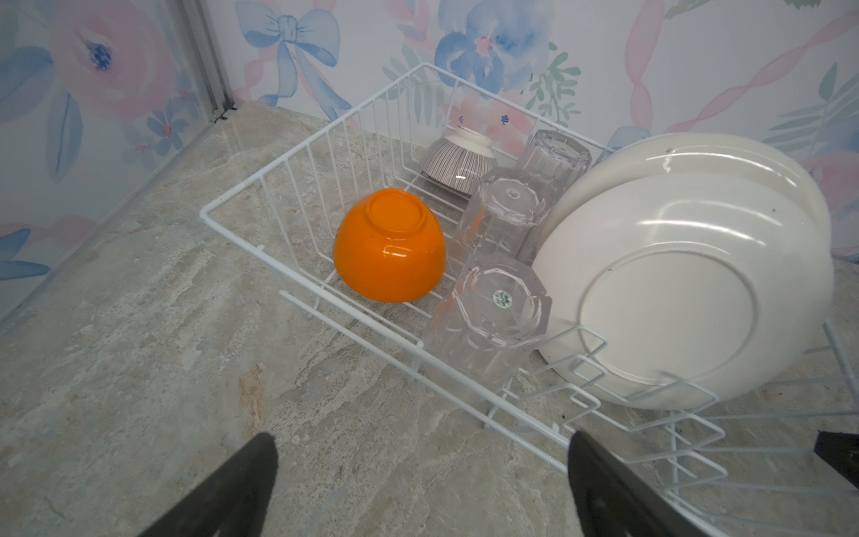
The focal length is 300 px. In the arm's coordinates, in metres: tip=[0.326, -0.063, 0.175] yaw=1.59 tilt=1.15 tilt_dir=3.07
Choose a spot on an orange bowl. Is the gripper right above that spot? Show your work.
Orange bowl: at (388, 247)
Spot straight below the gripper: (380, 497)
Error right in the image: about -0.011 m, ignoring height (the point only appears right of the landing spot because of the viewpoint)
Error up in the image: about 0.164 m
Image right, in the arm's axes = (cos(yaw), sin(yaw)) = (cos(1.59), sin(1.59)) = (-0.019, 1.000)
Image up, in the arm's axes = (-sin(yaw), cos(yaw)) = (-1.000, -0.019)
Move = error right * image right + error up * image up = -0.011 * (-0.019, 1.000) + 0.164 * (-1.000, -0.019) = (-0.164, -0.014) m
New position = tip + move = (0.326, -0.063) + (-0.164, -0.014) = (0.162, -0.077) m
Distance to move = sqrt((-0.164)^2 + (-0.014)^2) = 0.165 m
Lined up (within 0.02 m)? 0.165 >= 0.02, so no
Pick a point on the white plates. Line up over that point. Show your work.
White plates: at (687, 287)
Spot straight below the gripper: (380, 497)
Error right in the image: about 0.202 m
Error up in the image: about 0.106 m
Image right, in the arm's axes = (cos(yaw), sin(yaw)) = (cos(1.59), sin(1.59)) = (-0.019, 1.000)
Image up, in the arm's axes = (-sin(yaw), cos(yaw)) = (-1.000, -0.019)
Move = error right * image right + error up * image up = 0.202 * (-0.019, 1.000) + 0.106 * (-1.000, -0.019) = (-0.110, 0.200) m
New position = tip + move = (0.326, -0.063) + (-0.110, 0.200) = (0.216, 0.137) m
Distance to move = sqrt((-0.110)^2 + 0.200^2) = 0.228 m
Lined up already (within 0.02 m)? 0.228 >= 0.02, so no
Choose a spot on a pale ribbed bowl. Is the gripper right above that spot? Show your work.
Pale ribbed bowl: at (458, 163)
Spot straight below the gripper: (380, 497)
Error right in the image: about 0.066 m
Error up in the image: about 0.303 m
Image right, in the arm's axes = (cos(yaw), sin(yaw)) = (cos(1.59), sin(1.59)) = (-0.019, 1.000)
Image up, in the arm's axes = (-sin(yaw), cos(yaw)) = (-1.000, -0.019)
Move = error right * image right + error up * image up = 0.066 * (-0.019, 1.000) + 0.303 * (-1.000, -0.019) = (-0.304, 0.060) m
New position = tip + move = (0.326, -0.063) + (-0.304, 0.060) = (0.022, -0.003) m
Distance to move = sqrt((-0.304)^2 + 0.060^2) = 0.310 m
Lined up (within 0.02 m)? 0.310 >= 0.02, so no
